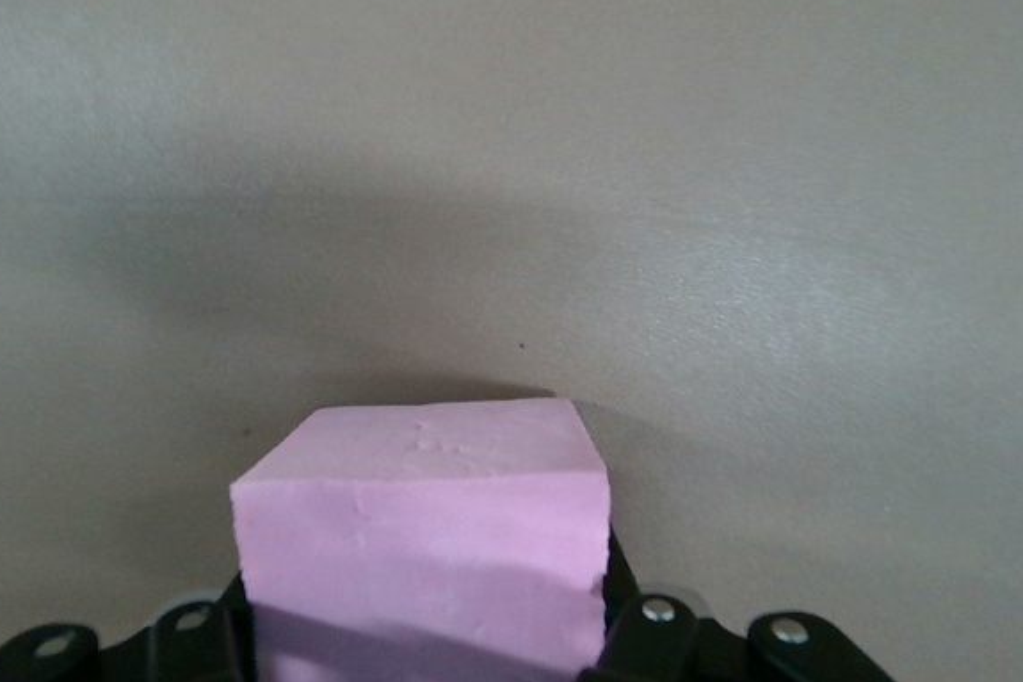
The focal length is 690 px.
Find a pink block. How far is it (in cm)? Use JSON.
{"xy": [424, 543], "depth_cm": 11.4}
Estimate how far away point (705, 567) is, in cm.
17.7
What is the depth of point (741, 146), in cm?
17.2
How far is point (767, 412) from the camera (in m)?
0.175
